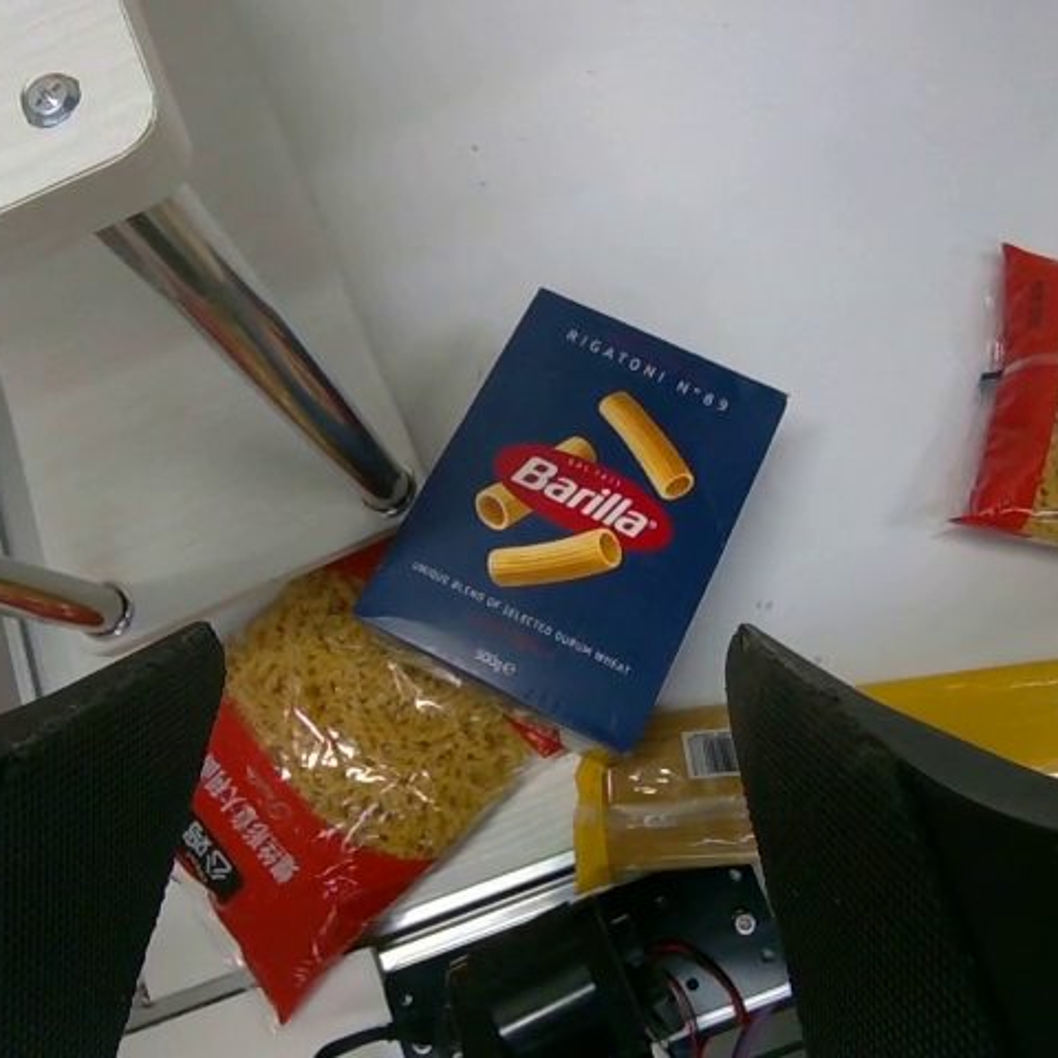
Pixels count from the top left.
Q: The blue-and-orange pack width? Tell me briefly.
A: 135 millimetres
